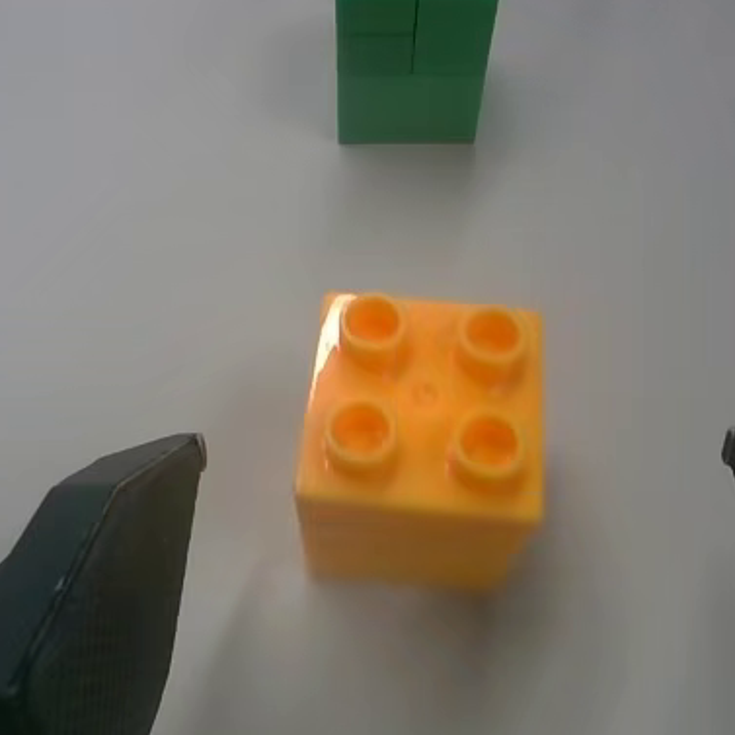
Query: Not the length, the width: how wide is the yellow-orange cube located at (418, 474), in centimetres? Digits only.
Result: 2.9
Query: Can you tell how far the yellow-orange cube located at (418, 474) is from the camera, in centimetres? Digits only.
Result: 9.2
